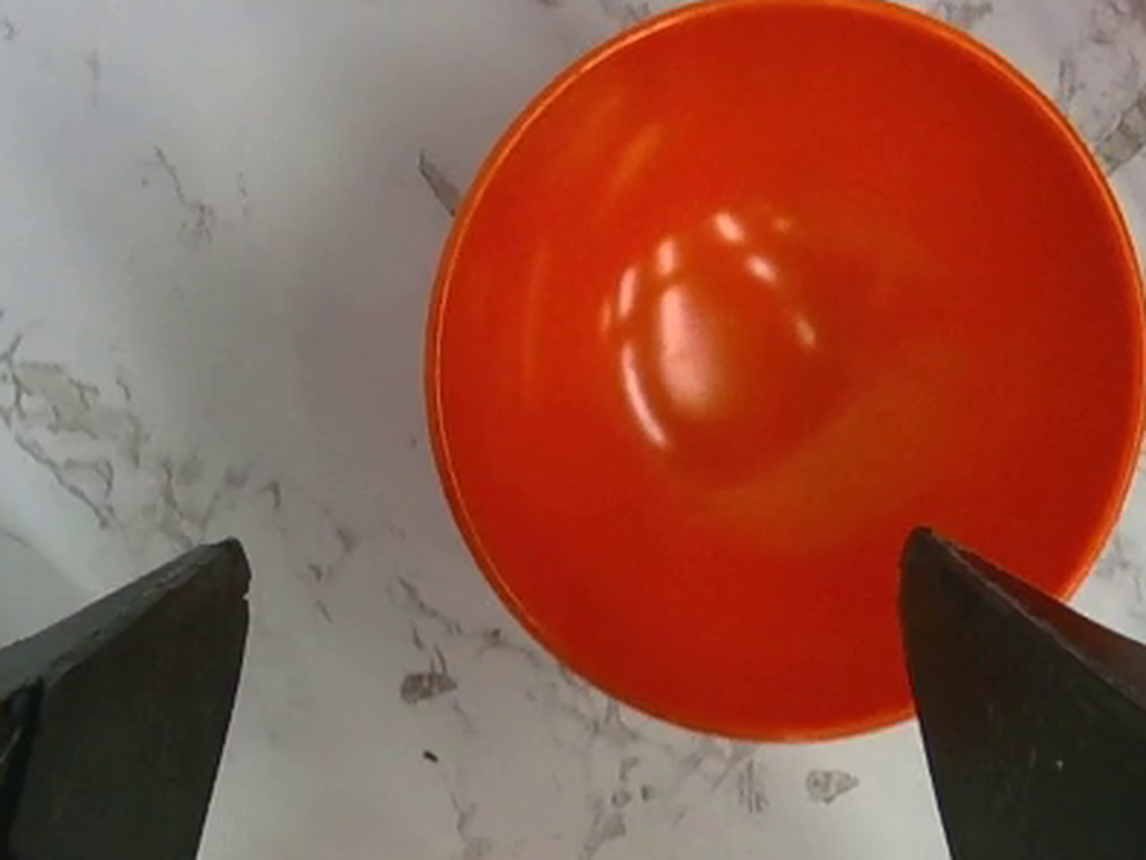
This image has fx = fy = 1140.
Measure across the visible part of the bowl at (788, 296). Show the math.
Physical size ≈ 11.2 cm
Edges: (489, 577), (1077, 136)
Apparent size = √((1077 − 489)² + (577 − 136)²) = 735 px
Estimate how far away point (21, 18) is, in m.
0.202
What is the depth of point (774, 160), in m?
0.192
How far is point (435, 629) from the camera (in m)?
0.219
